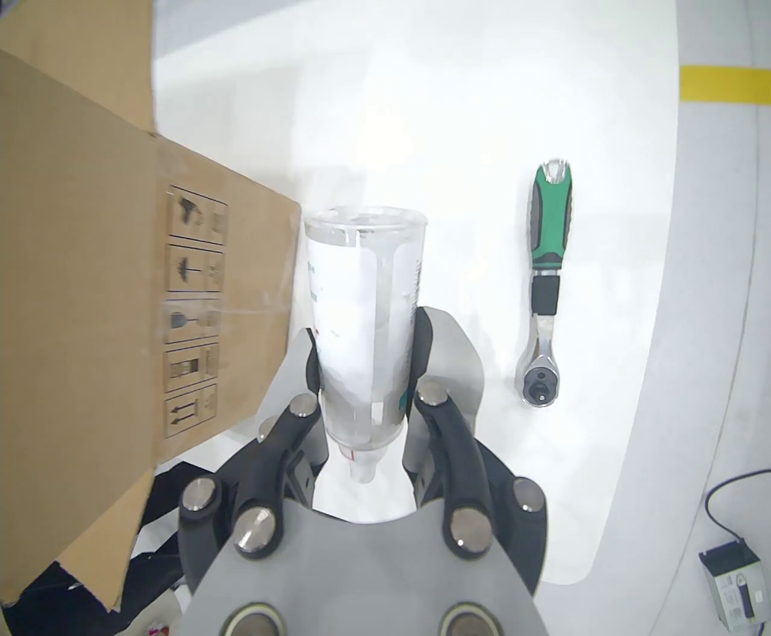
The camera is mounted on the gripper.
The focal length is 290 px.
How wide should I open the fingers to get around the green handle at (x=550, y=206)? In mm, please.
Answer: ~30 millimeters.
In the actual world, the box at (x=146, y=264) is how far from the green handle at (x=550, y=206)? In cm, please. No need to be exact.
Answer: ~29 centimeters.
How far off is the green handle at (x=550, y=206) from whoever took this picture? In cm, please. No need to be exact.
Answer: ~23 centimeters.
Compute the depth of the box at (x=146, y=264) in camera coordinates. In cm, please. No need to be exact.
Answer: ~18 centimeters.
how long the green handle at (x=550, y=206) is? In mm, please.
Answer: ~89 millimeters.
